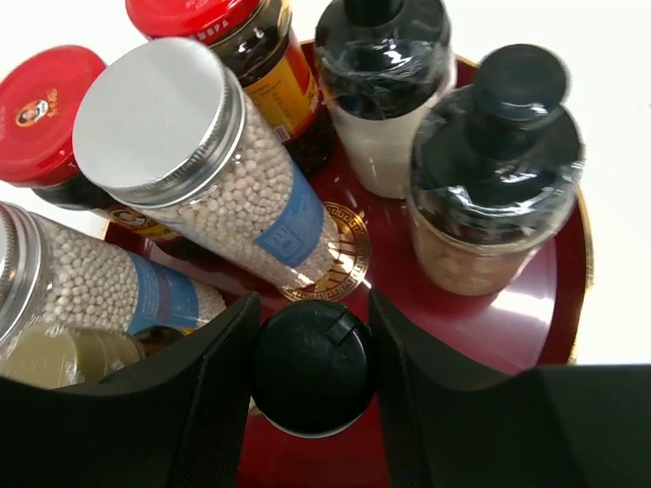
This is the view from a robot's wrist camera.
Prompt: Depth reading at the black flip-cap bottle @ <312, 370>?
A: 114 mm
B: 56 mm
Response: A

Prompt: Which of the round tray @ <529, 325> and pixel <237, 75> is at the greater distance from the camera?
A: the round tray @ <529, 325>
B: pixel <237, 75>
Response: A

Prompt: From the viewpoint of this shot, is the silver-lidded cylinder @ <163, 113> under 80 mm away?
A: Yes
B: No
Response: B

